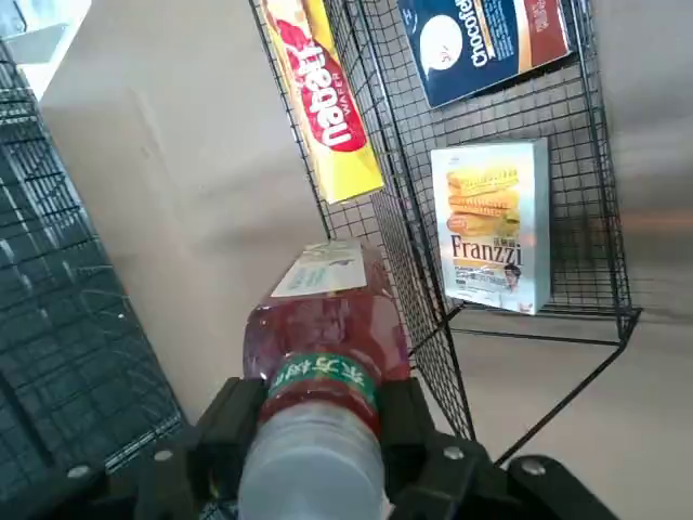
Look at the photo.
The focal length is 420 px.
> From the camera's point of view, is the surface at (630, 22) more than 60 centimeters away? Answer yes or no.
no
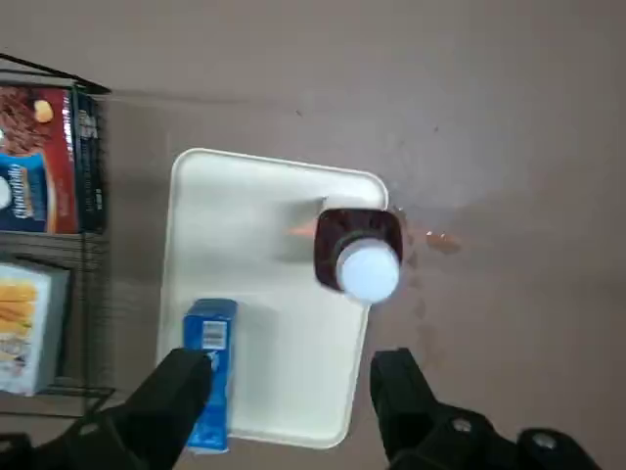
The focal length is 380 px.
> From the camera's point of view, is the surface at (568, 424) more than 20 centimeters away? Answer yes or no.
yes
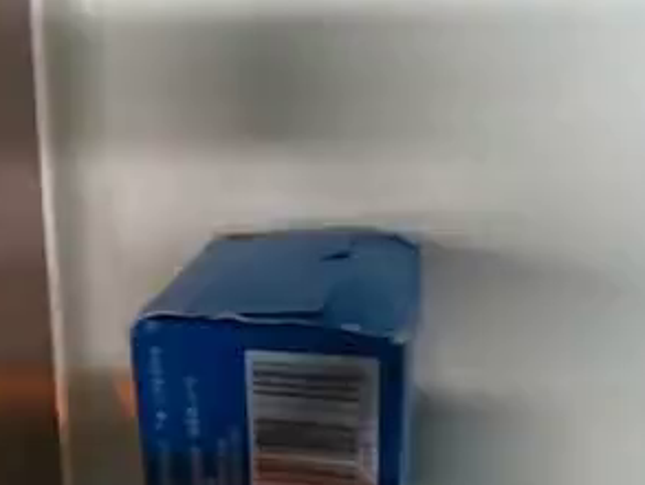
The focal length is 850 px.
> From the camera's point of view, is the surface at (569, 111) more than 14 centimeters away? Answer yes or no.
yes
